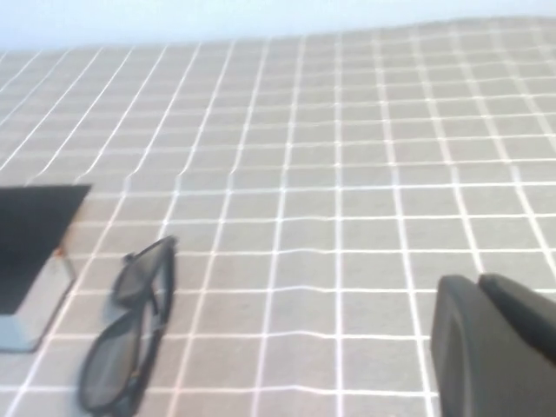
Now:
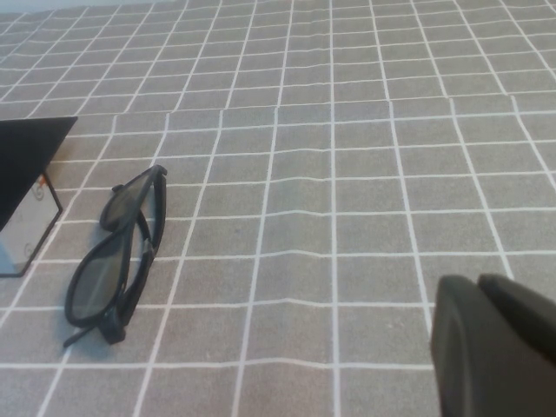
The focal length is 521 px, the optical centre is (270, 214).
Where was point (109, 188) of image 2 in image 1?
[122, 256]
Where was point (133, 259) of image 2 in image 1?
[143, 338]
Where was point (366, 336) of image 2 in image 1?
out of view
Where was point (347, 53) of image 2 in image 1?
[354, 110]
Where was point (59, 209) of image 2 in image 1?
[72, 279]
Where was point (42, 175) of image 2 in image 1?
[56, 249]
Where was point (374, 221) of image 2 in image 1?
[378, 301]
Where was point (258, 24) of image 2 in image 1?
[267, 74]
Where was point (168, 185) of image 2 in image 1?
[179, 254]
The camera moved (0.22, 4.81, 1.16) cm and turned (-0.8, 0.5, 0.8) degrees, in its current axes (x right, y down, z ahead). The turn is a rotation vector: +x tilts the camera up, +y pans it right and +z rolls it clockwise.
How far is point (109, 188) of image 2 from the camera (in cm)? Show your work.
Same point in image 1: (122, 256)
Lens distortion: small
Without the rotation = (122, 256) rotated by (0.8, -0.5, -0.8) degrees = (118, 251)
Parallax in y = 251 − 188 = 63 px
Pixels from centre = 251 − 214 = 37 px
Depth = (focal length × move down − pixels from centre × move ahead) ÷ parallax = (521 × 4.81 − 37 × 1.16) ÷ 63 = (2506.01 − 42.92) ÷ 63 = 2463.09 ÷ 63 = 39.1 cm
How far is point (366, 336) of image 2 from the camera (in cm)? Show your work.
Same point in image 1: out of view, so can't triangulate
Depth by eye ≈ 27.4 cm
